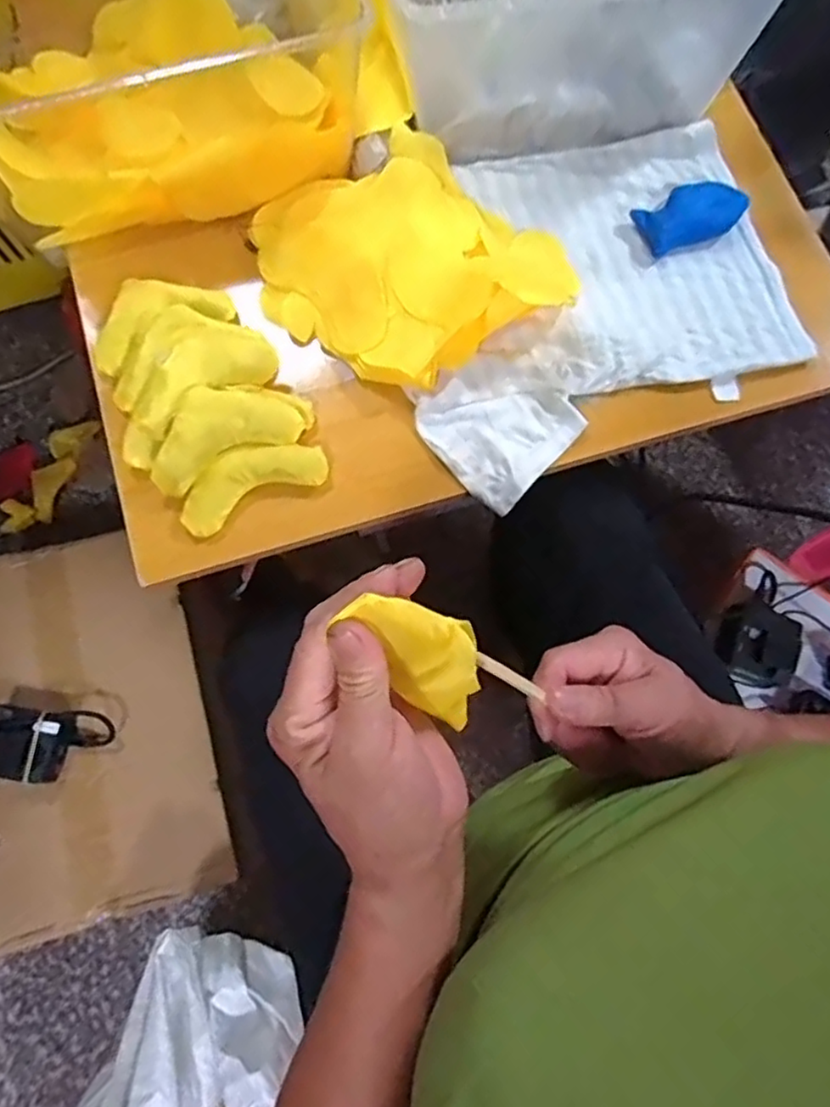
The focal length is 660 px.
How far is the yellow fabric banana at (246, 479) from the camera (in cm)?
46.3
